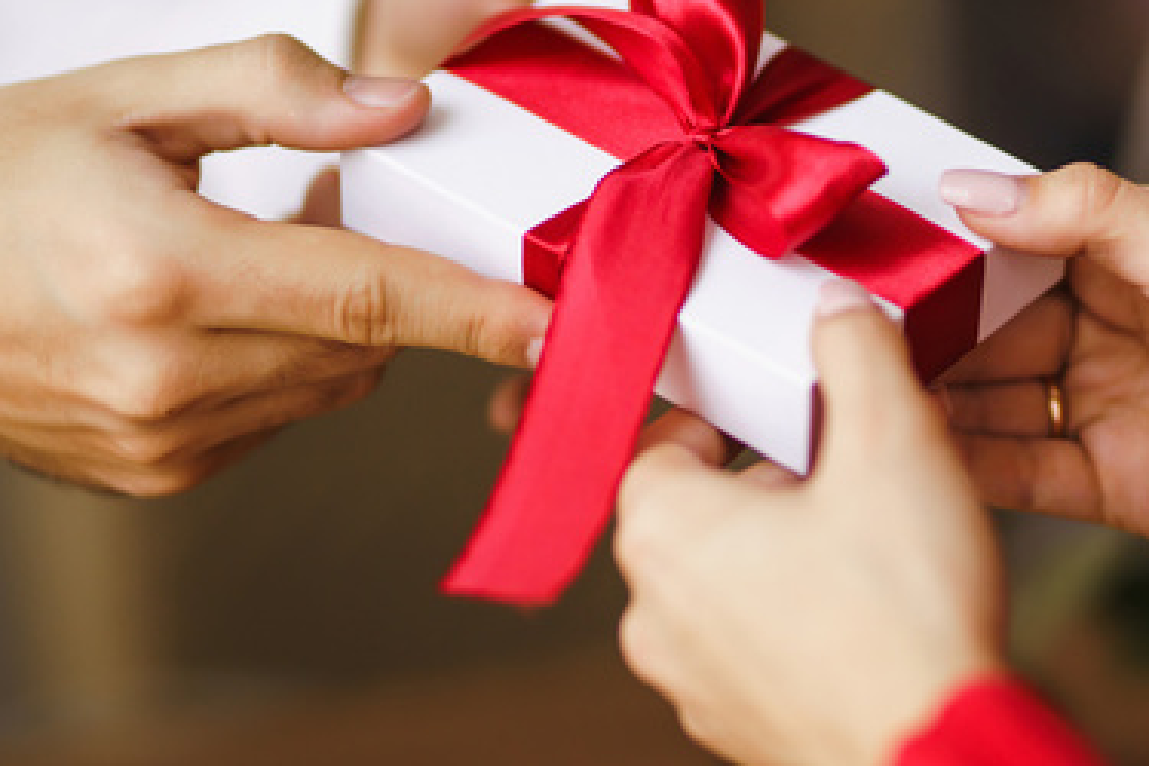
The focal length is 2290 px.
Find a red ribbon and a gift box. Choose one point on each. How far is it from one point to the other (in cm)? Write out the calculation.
Red ribbon: pixel (660, 237), depth ≈ 46.6 cm
Gift box: pixel (672, 228), depth ≈ 46.7 cm
Difference across the image ≈ 0.3 cm
Depth difference = 46.7 − 46.6 = 0.1 cm
Straight-line distance = √(difference across the image² + depth difference²) = √(0.3² + 0.1²) = 0.3 cm
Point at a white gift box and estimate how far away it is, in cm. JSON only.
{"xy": [733, 289], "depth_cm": 46.4}
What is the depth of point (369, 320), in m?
0.486
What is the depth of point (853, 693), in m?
0.384
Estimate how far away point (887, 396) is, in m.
0.419
